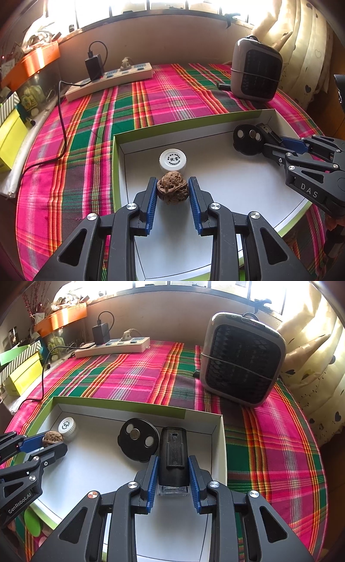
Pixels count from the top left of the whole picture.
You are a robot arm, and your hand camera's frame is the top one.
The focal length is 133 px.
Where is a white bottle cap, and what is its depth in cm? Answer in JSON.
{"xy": [172, 159], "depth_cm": 13.0}
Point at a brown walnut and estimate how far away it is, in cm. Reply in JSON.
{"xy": [172, 190], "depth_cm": 9.8}
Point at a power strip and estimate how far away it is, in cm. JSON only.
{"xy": [112, 79], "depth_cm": 27.9}
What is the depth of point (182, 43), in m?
0.39
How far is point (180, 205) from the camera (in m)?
0.12
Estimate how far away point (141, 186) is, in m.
0.13
